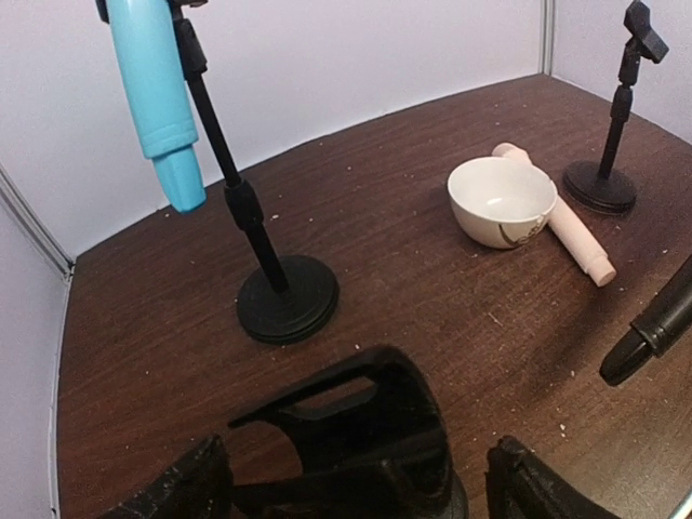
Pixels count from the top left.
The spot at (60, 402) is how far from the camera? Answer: 32.4 centimeters
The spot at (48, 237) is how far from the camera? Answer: 49.9 centimeters
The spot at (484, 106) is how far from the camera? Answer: 62.8 centimeters
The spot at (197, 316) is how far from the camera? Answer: 38.4 centimeters
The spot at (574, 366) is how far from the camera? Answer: 27.0 centimeters
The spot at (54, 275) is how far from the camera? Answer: 50.2 centimeters
